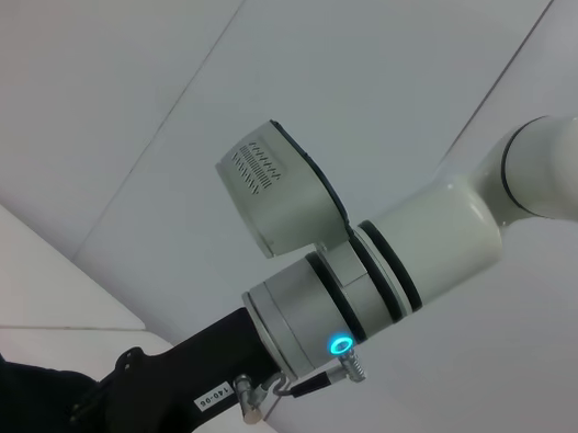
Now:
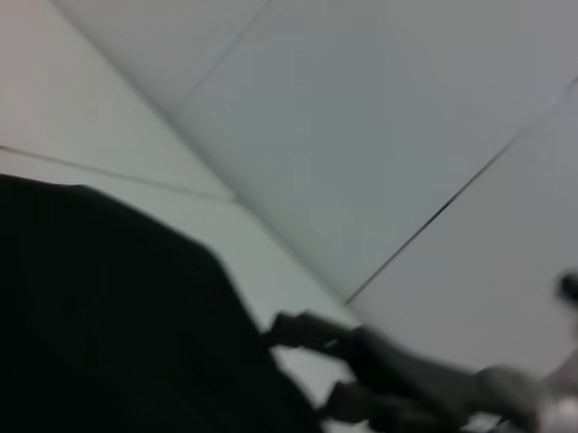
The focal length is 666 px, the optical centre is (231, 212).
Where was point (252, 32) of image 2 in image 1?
[144, 166]
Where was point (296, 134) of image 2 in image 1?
[199, 254]
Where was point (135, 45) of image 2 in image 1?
[33, 193]
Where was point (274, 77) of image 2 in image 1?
[170, 204]
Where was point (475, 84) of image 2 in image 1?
[350, 187]
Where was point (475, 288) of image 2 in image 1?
[388, 376]
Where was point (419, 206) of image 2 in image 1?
hidden
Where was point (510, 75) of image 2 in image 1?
[378, 175]
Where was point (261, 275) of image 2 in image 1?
hidden
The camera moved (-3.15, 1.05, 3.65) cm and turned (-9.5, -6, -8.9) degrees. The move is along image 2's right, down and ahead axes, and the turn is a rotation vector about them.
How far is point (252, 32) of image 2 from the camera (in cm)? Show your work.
Same point in image 1: (144, 166)
Lens distortion: small
With the camera's turn undone = (144, 166) rotated by (9.5, 6, 8.9) degrees = (230, 46)
Shift in x = 230 - 252 = -22 px
Pixels from centre = 230 - 231 = -1 px
Depth = (focal length * move right - pixels from centre * move ahead) / shift = (666 * (-3.15) - (-1) * 3.65) / (-22) = (-2097.9 - (-3.65)) / (-22) = -2094.25 / (-22) = 95.2 cm
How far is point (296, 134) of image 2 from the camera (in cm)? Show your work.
Same point in image 1: (199, 254)
Lens distortion: small
With the camera's turn undone = (199, 254) rotated by (9.5, 6, 8.9) degrees = (271, 144)
Shift in x = 271 - 296 = -25 px
Pixels from centre = 271 - 231 = 40 px
Depth = (focal length * move right - pixels from centre * move ahead) / shift = (666 * (-3.15) - 40 * 3.65) / (-25) = (-2097.9 - 146) / (-25) = -2243.9 / (-25) = 89.8 cm
